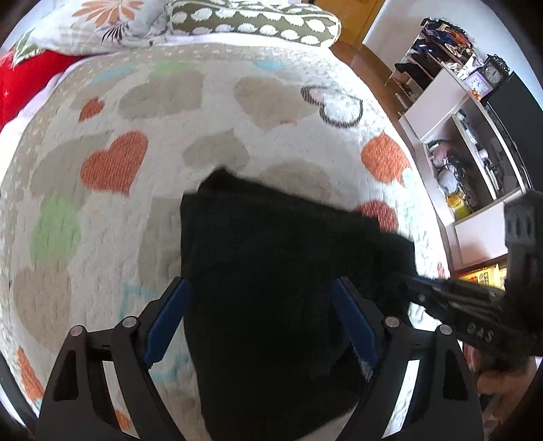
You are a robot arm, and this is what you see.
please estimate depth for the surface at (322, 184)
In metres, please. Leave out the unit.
0.214
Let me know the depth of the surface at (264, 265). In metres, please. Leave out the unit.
0.138
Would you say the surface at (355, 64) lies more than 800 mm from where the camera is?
Yep.
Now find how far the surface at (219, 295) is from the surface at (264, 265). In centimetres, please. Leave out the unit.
3.6
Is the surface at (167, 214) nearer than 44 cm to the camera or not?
Yep.
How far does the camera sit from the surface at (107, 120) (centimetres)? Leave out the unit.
20.1
